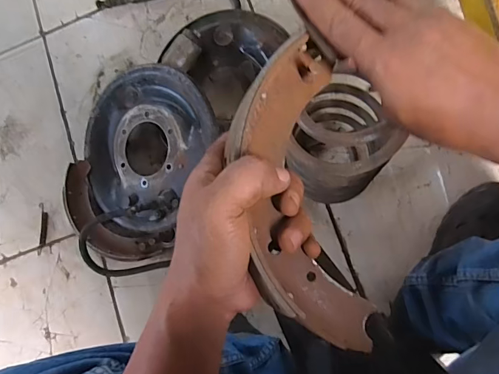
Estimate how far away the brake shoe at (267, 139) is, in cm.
27.0
